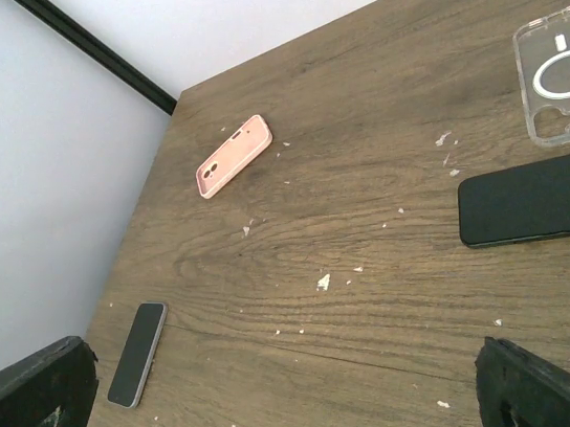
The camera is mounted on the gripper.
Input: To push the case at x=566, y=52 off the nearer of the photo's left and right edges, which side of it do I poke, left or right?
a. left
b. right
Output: a.
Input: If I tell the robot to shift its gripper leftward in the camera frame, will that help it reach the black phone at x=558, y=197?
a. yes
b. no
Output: b.
